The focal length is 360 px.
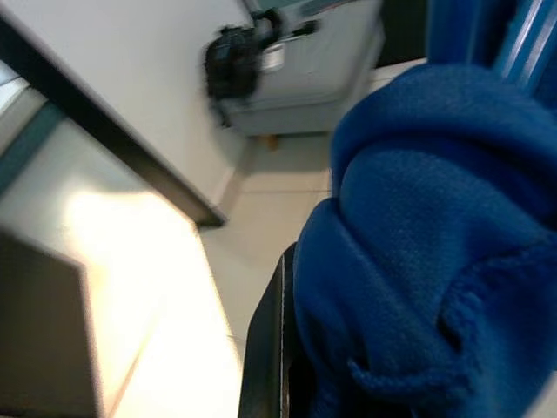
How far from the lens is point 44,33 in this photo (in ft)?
2.53

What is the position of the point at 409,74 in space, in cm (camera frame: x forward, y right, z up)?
(6.2, 2.3, 2.3)

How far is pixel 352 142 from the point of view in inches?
2.65

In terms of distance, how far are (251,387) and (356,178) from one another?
44 millimetres

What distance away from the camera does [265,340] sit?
0.235 ft

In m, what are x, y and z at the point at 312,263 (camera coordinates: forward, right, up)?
(0.066, 0.006, -0.011)

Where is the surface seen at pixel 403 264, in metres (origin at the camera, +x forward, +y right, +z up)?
(0.057, 0.020, -0.009)

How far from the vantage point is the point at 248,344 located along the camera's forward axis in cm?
7.7

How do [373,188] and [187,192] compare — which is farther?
[187,192]

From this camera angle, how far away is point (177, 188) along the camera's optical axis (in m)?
1.06

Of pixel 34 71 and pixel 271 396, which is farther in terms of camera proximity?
pixel 34 71

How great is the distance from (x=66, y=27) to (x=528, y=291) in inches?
39.55

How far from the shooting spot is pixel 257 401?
0.06 meters

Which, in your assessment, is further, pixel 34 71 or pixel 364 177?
pixel 34 71

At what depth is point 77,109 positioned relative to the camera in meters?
0.88

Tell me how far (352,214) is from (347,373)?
0.03 metres

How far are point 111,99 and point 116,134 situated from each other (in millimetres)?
92

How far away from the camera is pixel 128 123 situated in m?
0.90

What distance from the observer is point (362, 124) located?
0.07 metres

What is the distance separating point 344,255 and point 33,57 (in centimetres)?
98.2
